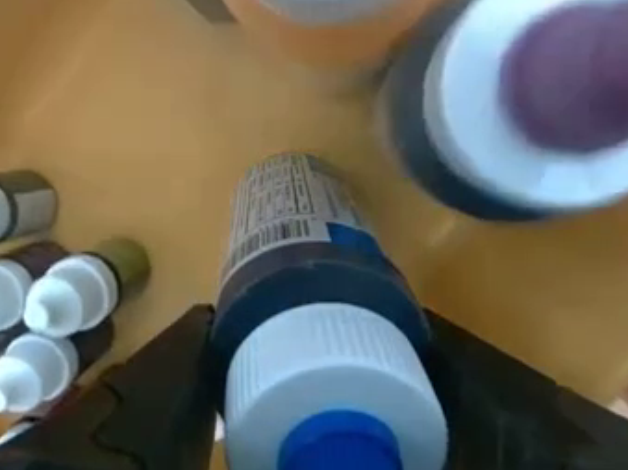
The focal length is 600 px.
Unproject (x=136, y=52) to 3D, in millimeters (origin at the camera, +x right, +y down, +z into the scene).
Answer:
(-47, -48, 156)

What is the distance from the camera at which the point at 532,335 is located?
108 mm

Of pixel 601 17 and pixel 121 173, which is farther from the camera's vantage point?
pixel 121 173

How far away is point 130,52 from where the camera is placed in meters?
0.156

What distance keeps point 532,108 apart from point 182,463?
0.057m

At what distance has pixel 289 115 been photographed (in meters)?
0.155

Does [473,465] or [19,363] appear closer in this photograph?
[473,465]

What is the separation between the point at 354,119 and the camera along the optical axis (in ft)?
0.503

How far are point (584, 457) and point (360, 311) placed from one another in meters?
0.030

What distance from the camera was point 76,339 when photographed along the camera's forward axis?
14.6cm

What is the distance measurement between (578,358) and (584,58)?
5.5 cm

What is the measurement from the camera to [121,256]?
0.152 m

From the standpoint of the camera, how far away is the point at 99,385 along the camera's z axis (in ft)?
0.234

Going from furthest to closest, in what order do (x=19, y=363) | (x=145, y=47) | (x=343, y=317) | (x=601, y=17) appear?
1. (x=145, y=47)
2. (x=19, y=363)
3. (x=343, y=317)
4. (x=601, y=17)

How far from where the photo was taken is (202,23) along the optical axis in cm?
15.4

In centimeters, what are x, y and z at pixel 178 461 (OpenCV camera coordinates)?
(-1.6, 2.8, 7.1)

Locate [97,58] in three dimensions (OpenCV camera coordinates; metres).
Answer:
(-0.058, -0.047, 0.156)

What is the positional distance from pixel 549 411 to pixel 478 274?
73mm

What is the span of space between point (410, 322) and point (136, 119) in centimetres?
10.5

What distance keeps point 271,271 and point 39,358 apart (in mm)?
81

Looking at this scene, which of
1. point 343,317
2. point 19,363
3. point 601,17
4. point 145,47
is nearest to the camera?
point 601,17

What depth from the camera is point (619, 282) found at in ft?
0.322

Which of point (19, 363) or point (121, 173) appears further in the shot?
point (121, 173)
